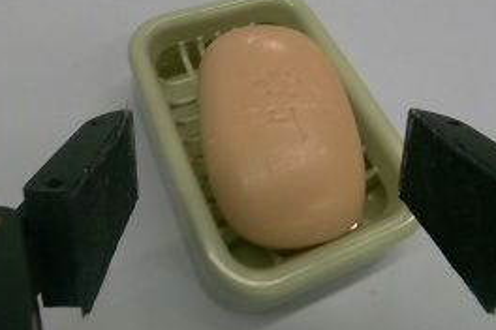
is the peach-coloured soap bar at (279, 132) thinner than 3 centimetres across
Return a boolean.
false

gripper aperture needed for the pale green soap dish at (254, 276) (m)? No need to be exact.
Roughly 0.09 metres.

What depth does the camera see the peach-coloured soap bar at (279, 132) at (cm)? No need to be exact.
Depth: 14 centimetres.

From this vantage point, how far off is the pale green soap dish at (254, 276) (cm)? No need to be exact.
Estimated at 12 centimetres.

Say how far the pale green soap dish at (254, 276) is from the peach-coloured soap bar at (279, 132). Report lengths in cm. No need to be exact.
About 5 centimetres apart.

